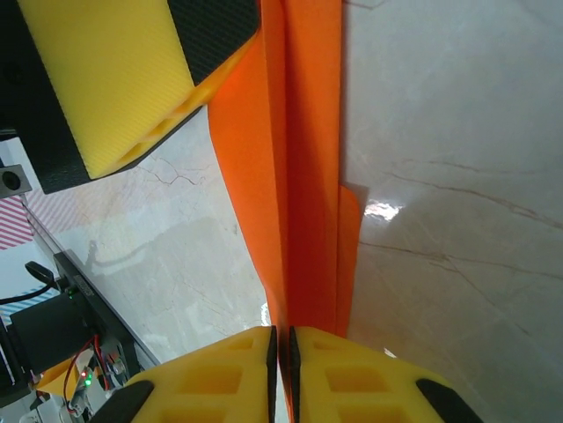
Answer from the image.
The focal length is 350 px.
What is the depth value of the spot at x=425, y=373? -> About 64 mm
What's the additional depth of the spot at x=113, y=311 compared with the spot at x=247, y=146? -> About 213 mm
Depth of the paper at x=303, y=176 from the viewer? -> About 84 mm
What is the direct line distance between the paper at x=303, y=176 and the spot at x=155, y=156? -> About 90 mm
